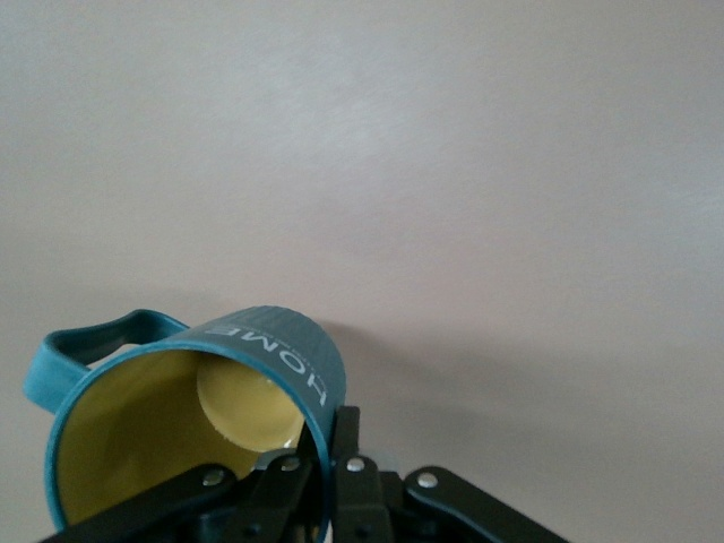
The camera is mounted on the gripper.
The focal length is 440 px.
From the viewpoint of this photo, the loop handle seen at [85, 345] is 17.1 centimeters away.
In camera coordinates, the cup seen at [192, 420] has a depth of 19.4 centimeters.
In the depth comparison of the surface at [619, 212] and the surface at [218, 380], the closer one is the surface at [218, 380].
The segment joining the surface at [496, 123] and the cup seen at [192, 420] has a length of 23.4 centimeters.
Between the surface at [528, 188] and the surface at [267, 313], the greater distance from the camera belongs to the surface at [528, 188].
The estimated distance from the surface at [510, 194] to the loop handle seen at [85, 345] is 23.7 centimeters.
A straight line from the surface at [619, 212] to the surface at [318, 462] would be 23.9 centimeters long.
